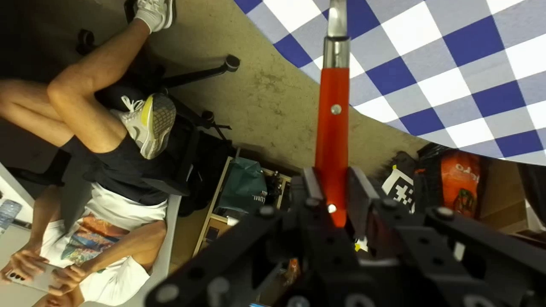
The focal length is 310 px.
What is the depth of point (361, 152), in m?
1.579
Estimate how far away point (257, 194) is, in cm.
165.2
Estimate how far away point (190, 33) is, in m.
1.280
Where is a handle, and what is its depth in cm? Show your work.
Location: (332, 123)
Opposite edges: (316, 147), (347, 147)
Size in the image = 347 - 316 = 31 px
Actual size: about 1.6 cm
Distance = focal length * actual size / size in the image = 310 * 1.6 / 31 = 16.0 cm
